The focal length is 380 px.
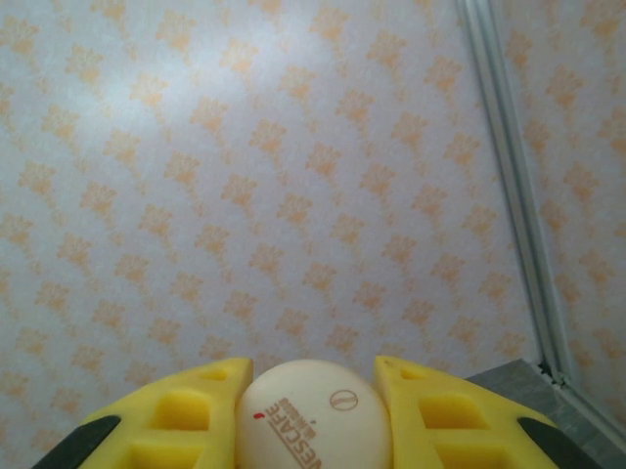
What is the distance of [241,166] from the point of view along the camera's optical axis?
599 mm

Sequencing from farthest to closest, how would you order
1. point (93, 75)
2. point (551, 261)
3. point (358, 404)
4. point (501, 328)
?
point (501, 328), point (551, 261), point (93, 75), point (358, 404)

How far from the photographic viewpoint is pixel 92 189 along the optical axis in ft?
1.94

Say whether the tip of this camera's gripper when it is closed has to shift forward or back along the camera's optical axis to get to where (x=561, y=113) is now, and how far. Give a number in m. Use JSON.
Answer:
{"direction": "forward", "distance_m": 0.380}

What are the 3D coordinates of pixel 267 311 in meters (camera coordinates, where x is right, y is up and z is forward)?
(-0.085, -0.138, 0.659)

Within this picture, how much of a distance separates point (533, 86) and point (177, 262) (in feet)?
1.93

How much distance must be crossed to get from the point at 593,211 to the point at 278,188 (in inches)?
17.13

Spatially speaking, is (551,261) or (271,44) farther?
(551,261)

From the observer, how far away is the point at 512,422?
6.2 centimetres

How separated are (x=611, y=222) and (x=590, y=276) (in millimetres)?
109

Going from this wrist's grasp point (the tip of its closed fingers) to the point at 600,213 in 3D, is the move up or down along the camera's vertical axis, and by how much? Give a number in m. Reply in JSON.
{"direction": "up", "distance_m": 0.057}

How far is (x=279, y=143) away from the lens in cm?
59.3

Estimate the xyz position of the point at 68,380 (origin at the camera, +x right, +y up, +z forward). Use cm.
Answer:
(-43.7, -26.4, 66.8)

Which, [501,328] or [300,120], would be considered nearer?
[300,120]

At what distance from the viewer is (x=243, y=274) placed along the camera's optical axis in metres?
0.64

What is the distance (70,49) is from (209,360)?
1.748 ft

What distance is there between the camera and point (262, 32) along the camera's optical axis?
21.82 inches

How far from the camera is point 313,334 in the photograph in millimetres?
673

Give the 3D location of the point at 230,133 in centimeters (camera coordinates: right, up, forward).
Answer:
(-13.3, 15.0, 58.5)

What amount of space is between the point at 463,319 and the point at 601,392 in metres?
0.23

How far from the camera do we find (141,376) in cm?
67.3

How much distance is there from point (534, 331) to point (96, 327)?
0.78 m

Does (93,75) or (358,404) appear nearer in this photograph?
(358,404)

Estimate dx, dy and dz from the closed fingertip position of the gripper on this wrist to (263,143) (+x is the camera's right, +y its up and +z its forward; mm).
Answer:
(-83, 172, 498)

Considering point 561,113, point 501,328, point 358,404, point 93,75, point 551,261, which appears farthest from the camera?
point 501,328

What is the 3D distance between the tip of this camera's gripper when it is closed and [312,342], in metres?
0.60

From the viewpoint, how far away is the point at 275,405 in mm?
72
